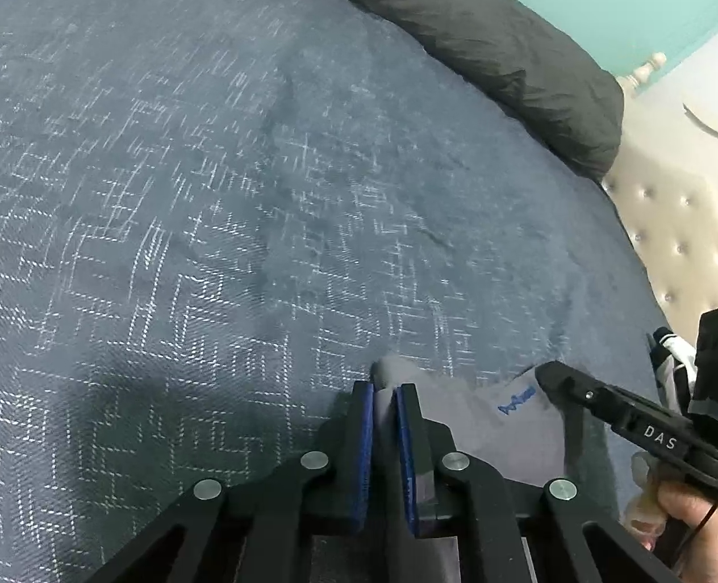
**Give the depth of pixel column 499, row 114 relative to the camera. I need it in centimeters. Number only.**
60.1

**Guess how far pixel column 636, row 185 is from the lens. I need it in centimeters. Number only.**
75.6

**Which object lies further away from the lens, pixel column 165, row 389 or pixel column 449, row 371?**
pixel column 449, row 371

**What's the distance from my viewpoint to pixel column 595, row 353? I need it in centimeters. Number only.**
31.5

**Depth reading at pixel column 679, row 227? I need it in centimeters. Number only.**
63.2

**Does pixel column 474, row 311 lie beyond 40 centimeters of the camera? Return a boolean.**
false

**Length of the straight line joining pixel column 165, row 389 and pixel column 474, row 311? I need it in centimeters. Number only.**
17.7

